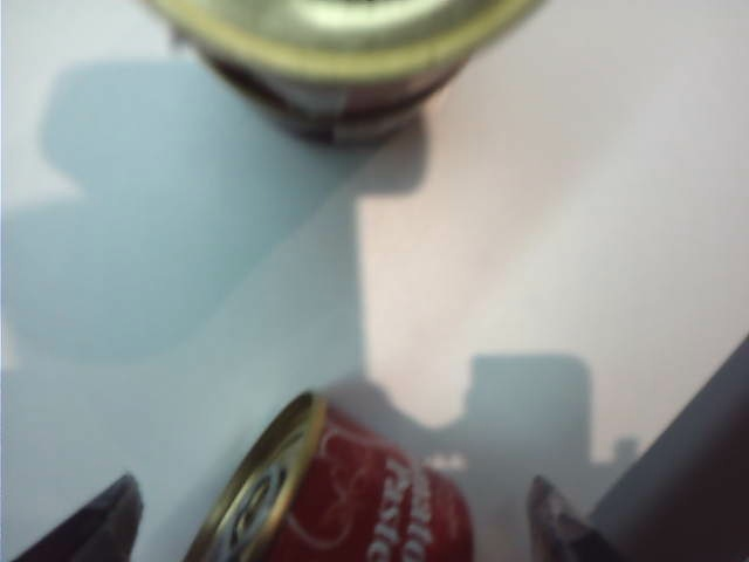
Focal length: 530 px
Operator: For a straight-on approach to the can at column 323, row 491, what lateral and vertical repositioning does the gripper need first? Measure in cm. Format: JSON Use signs: + is right and up.
Robot: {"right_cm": -0.1, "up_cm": 0.6}
Operator: Tell me the distance from the viewpoint to the can at column 323, row 491. Measure in cm. Format: JSON
Robot: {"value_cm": 8.8}
